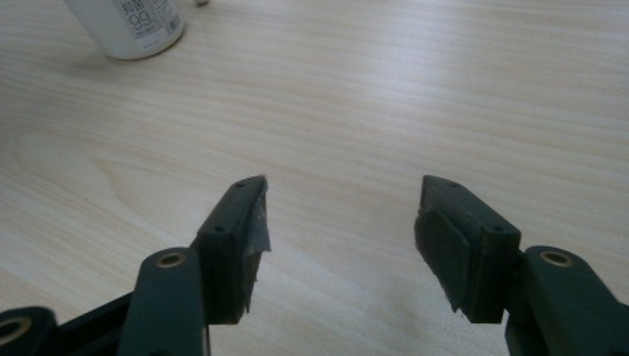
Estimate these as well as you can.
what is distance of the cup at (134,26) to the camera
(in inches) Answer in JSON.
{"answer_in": 9.0}
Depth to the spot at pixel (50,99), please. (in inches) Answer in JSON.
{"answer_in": 9.1}
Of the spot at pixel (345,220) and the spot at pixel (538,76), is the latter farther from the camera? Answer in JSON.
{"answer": true}
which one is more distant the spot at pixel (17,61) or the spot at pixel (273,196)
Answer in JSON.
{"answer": "spot at pixel (17,61)"}
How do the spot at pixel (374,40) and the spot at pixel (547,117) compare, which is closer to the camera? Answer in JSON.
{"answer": "spot at pixel (547,117)"}
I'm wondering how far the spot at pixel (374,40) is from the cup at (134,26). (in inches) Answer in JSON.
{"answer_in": 6.8}
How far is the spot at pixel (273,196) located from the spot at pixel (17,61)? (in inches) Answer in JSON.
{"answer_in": 10.7}
